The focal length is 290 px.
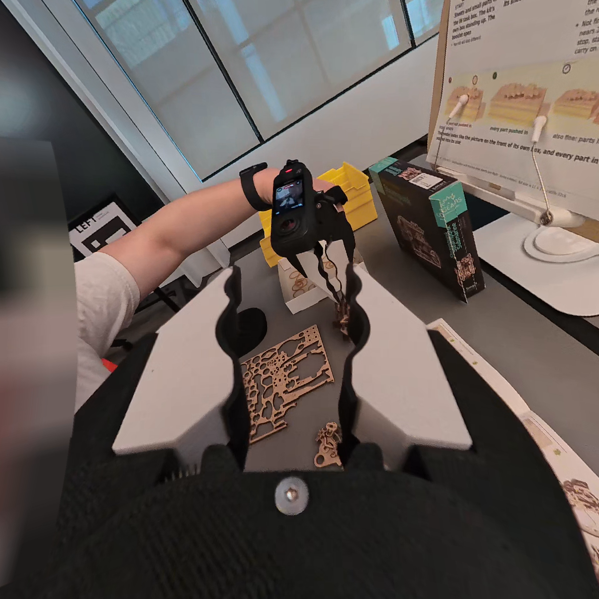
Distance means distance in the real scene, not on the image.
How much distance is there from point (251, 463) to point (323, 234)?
12.33 inches

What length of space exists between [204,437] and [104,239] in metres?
1.086

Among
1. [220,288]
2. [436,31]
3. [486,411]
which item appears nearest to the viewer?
[486,411]

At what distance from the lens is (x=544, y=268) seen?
15.09 inches

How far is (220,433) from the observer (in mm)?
71

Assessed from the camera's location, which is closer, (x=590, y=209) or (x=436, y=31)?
(x=590, y=209)

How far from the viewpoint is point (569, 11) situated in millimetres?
223

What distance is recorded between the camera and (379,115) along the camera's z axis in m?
2.701

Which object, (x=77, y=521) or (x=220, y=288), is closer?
(x=77, y=521)

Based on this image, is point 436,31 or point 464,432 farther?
point 436,31

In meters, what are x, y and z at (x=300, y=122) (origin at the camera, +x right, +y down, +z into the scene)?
(0.007, -1.622, 2.650)

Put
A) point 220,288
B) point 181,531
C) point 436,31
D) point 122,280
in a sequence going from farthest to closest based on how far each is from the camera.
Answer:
point 436,31 > point 122,280 > point 220,288 > point 181,531

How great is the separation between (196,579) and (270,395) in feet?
1.429

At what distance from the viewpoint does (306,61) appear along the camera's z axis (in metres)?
2.473

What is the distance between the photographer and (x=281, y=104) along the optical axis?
2.610m

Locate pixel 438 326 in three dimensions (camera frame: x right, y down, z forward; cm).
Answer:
(18.9, 3.6, 40.3)

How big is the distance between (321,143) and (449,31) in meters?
2.673

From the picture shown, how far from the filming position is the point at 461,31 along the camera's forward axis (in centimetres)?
33.6

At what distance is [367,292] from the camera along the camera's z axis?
111mm

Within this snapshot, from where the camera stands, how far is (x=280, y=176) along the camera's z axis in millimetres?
336

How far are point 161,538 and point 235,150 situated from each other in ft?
10.264

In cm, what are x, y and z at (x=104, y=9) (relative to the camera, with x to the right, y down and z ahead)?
(-146.0, -217.7, 212.9)

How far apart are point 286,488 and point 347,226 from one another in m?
0.332
